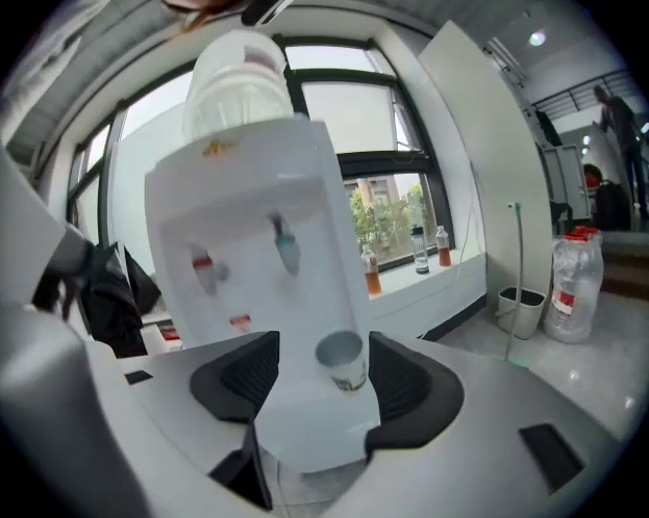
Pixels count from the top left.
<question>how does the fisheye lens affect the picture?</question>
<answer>it bends the straight lines and leaves dark corners around the edges.</answer>
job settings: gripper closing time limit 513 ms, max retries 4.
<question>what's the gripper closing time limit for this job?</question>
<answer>the gripper closing time limit is 513 ms.</answer>
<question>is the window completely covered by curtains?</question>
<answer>no, it's not</answer>
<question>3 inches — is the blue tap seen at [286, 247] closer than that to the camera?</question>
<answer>No.</answer>
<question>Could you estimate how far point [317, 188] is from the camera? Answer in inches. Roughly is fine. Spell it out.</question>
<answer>Eight inches.</answer>
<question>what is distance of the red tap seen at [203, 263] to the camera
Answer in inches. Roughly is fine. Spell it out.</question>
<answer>Six inches.</answer>
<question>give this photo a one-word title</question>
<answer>hydration</answer>
